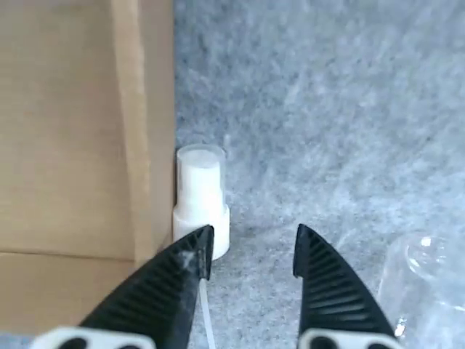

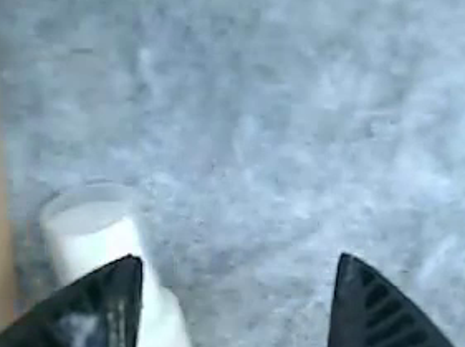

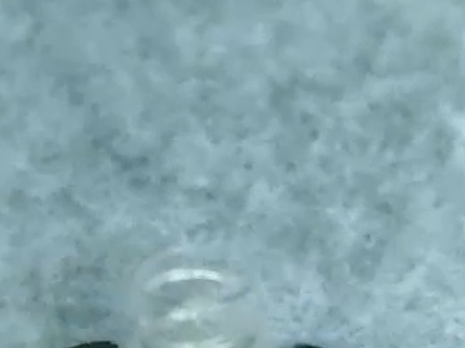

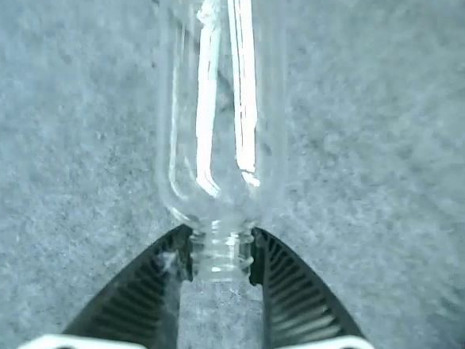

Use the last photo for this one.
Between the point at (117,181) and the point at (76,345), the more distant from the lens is the point at (117,181).
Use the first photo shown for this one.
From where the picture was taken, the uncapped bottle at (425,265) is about 145 mm away.
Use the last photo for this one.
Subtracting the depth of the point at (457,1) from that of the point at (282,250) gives -71 mm.
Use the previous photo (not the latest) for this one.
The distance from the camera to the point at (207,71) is 97 mm.
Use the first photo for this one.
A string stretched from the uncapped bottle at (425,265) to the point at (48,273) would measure 164 mm.
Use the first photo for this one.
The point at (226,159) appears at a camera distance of 124 mm.
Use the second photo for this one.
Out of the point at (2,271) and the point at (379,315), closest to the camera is the point at (379,315).
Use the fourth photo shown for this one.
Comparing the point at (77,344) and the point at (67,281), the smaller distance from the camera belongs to the point at (77,344).
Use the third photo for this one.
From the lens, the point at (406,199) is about 101 mm away.
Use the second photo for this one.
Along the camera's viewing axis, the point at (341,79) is 127 mm out.
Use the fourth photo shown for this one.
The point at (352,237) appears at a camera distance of 184 mm.
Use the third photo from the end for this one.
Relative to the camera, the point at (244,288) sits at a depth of 149 mm.
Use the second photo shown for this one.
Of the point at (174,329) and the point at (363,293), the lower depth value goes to the point at (363,293).
